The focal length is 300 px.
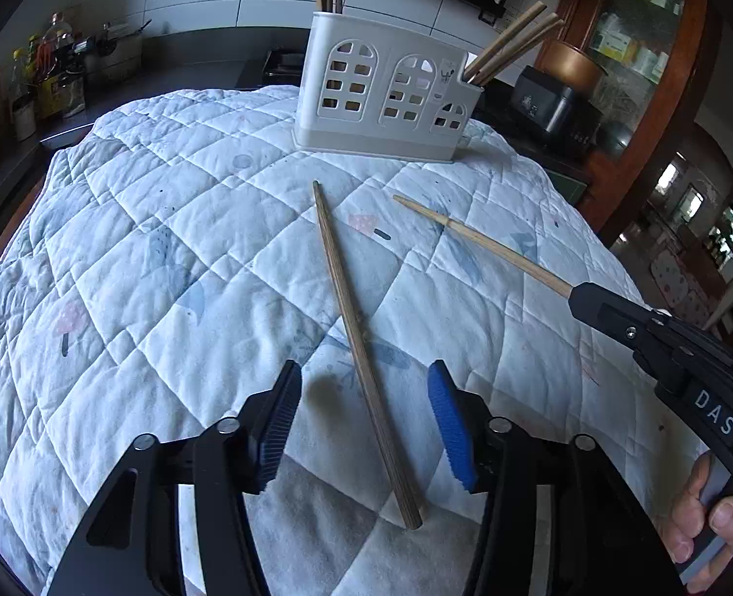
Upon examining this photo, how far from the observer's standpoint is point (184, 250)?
16.2cm

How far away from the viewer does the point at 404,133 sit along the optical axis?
0.926 ft

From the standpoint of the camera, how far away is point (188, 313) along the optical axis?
138 millimetres

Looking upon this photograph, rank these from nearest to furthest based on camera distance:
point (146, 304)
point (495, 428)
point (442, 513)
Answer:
point (495, 428)
point (442, 513)
point (146, 304)

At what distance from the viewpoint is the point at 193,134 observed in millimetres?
256

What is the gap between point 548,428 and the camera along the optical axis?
0.478 ft

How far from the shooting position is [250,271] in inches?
6.54

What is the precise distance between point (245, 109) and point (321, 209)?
25.0 cm

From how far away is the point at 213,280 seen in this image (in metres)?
0.15

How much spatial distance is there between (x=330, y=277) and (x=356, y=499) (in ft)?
0.39

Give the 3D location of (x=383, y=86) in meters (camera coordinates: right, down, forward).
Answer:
(0.016, -0.198, 0.231)

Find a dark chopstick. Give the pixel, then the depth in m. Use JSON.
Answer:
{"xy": [358, 336], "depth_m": 0.152}

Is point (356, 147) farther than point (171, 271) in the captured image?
Yes

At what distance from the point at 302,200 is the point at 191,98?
0.33 metres

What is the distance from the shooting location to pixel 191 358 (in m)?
0.12

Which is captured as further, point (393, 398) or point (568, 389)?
point (568, 389)

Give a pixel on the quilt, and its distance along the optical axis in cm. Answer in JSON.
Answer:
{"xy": [143, 268], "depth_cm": 14.6}

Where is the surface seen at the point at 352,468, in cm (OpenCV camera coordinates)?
(-0.6, 7.3, 11.4)

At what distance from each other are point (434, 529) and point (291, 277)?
0.496ft
